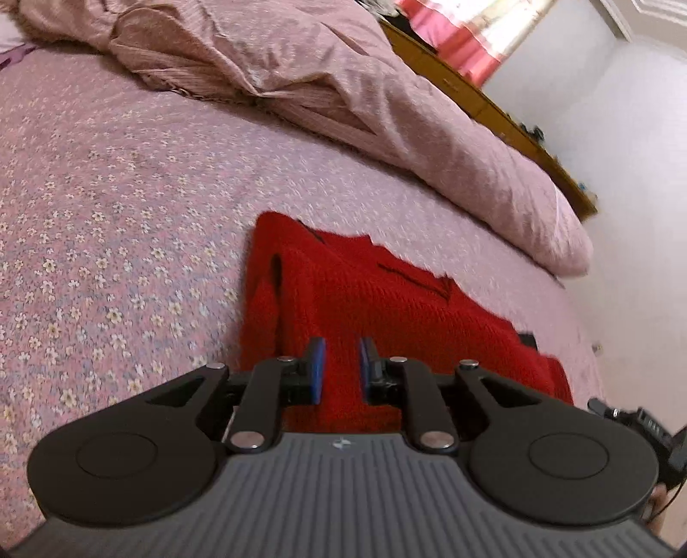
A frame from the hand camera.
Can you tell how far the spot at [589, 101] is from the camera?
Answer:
about 188.8 centimetres
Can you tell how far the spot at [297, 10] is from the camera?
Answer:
about 49.7 centimetres
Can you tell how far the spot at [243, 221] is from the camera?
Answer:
about 31.9 centimetres
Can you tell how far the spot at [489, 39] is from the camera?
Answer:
about 188.1 centimetres
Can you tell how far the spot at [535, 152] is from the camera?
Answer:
about 195.0 centimetres
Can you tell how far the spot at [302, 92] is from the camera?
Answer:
about 45.3 centimetres
